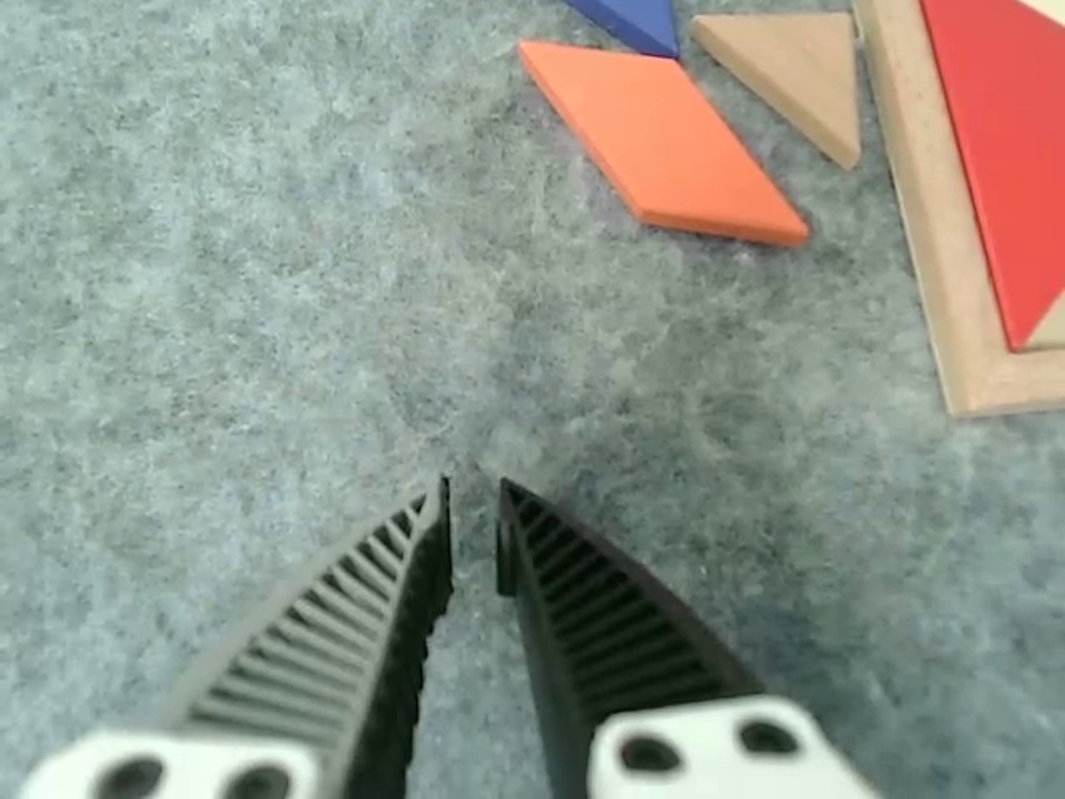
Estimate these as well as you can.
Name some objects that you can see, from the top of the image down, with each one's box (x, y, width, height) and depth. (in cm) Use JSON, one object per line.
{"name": "red triangle block", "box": [922, 0, 143, 350], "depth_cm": 15.4}
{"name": "wooden puzzle tray", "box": [854, 0, 211, 416], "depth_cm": 14.0}
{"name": "wooden triangle block", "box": [691, 13, 169, 157], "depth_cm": 15.9}
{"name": "orange parallelogram block", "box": [519, 42, 290, 204], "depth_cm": 15.4}

